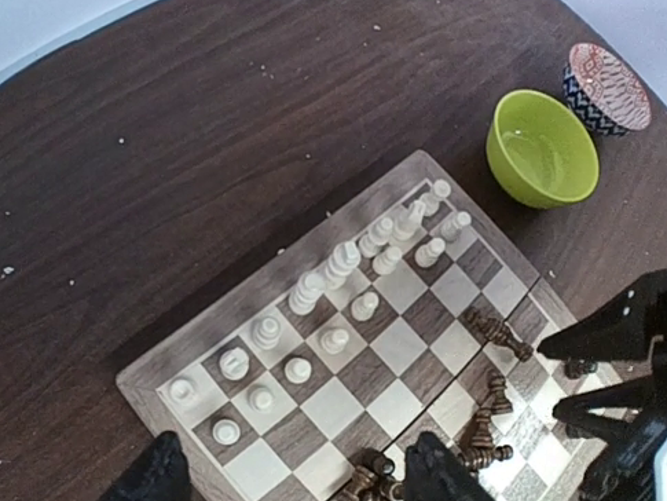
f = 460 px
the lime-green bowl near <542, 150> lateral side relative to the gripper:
Right.
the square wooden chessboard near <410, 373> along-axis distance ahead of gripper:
16cm.
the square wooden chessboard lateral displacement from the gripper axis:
Right: 8cm.
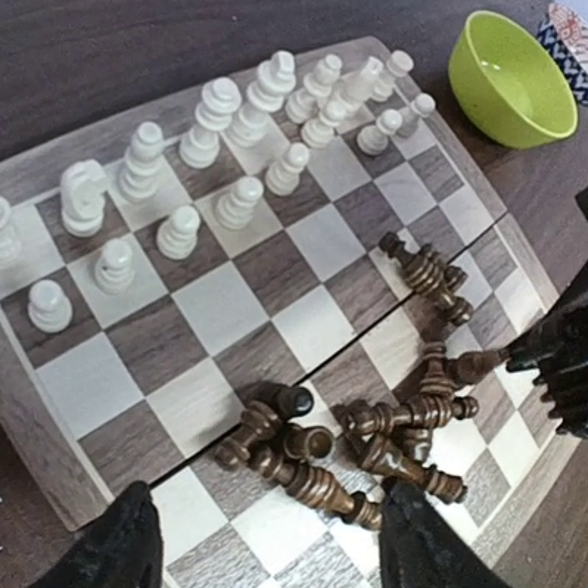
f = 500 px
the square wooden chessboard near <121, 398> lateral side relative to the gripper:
Left.
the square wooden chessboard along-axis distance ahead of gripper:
7cm.
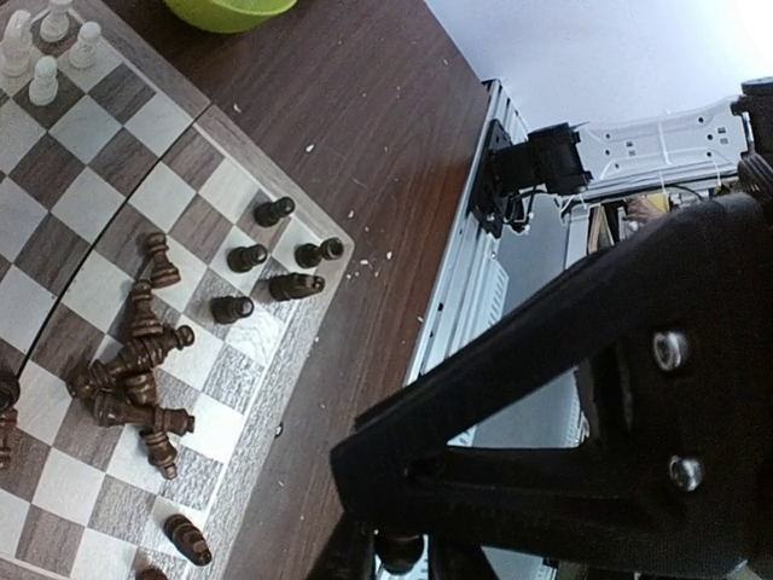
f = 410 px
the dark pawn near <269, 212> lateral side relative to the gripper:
Left.
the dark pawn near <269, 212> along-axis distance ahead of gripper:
17cm.
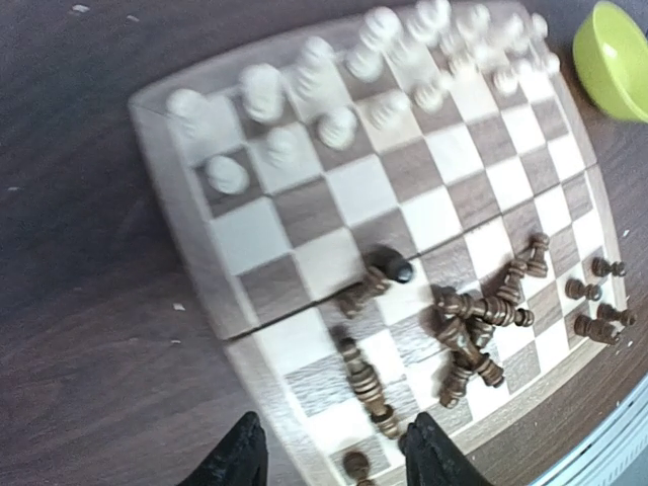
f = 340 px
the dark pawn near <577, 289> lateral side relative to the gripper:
Right.
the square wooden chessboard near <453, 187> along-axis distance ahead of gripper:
12cm.
